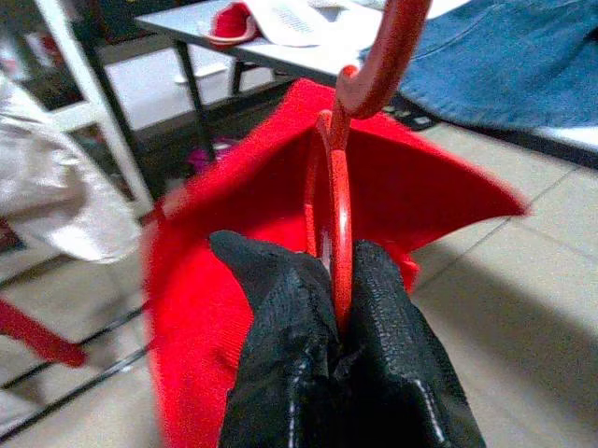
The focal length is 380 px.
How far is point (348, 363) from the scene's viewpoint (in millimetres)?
62

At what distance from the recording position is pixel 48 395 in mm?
845

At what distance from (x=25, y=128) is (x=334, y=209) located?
659 mm

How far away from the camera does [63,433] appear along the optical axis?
812mm

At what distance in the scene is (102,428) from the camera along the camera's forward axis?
0.807 metres

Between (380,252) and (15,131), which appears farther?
(15,131)

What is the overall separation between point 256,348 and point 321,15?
45.9 cm

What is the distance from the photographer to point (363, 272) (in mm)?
71

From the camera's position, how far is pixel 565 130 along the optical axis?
0.223 meters

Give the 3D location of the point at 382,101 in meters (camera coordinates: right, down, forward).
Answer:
(0.014, -0.020, 0.062)

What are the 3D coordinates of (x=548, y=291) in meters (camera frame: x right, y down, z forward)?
(0.600, 0.174, 0.909)

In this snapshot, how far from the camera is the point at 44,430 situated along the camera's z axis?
0.823 metres

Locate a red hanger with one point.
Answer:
(338,218)

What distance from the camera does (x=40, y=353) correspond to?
777 millimetres

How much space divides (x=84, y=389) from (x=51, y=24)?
86.2 centimetres

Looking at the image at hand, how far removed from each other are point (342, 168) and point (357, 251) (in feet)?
0.062

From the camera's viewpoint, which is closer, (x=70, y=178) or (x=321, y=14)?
(x=321, y=14)

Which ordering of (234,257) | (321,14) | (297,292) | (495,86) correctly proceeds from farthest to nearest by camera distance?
(321,14) > (495,86) > (234,257) > (297,292)
